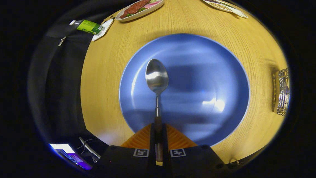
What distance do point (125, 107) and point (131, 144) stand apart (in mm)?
83

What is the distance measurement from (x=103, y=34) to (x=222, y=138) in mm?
499

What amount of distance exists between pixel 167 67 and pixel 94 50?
34.6 cm

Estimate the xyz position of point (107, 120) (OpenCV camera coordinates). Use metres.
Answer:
(-0.142, 0.100, 0.212)

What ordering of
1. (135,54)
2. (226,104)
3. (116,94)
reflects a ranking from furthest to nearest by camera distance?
(116,94), (135,54), (226,104)

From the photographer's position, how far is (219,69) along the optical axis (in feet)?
0.36

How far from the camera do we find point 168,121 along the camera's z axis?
0.458 feet

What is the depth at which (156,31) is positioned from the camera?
164 millimetres

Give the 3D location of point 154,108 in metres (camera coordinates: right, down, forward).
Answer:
(-0.007, 0.038, 0.149)

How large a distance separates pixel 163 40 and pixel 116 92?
0.16 m

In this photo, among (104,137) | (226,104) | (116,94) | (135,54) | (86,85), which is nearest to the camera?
(226,104)

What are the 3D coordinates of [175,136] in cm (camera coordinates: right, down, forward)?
(2.1, 6.7, 9.7)

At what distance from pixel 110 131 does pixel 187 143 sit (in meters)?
0.23

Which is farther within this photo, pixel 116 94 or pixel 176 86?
pixel 116 94

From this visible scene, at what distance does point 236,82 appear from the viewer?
0.308ft

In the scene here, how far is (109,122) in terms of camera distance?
8.23 inches

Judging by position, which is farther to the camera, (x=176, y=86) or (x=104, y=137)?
(x=104, y=137)

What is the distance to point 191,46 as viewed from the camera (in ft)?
0.40

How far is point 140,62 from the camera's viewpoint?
0.15 m

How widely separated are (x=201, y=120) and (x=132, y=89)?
0.424 feet

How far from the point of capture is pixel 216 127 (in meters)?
0.11

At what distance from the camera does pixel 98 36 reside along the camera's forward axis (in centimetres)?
27.5
